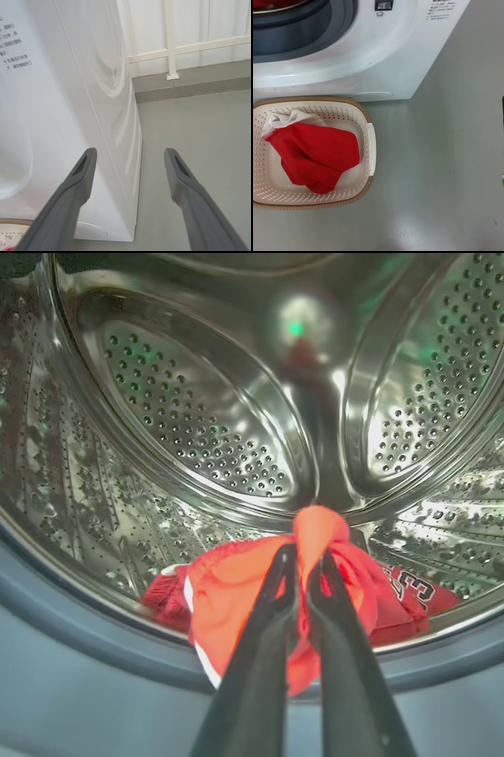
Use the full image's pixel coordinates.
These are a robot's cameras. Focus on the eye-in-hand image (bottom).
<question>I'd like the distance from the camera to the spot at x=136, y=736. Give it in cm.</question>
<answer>17.5 cm</answer>
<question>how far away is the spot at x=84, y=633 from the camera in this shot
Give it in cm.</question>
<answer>21.1 cm</answer>
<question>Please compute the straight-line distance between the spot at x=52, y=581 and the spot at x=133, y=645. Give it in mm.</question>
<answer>63 mm</answer>
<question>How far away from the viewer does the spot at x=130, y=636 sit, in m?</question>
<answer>0.225 m</answer>
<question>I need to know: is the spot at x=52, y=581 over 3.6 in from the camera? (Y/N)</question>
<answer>Y</answer>
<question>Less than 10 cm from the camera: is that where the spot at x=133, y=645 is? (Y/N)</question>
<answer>N</answer>
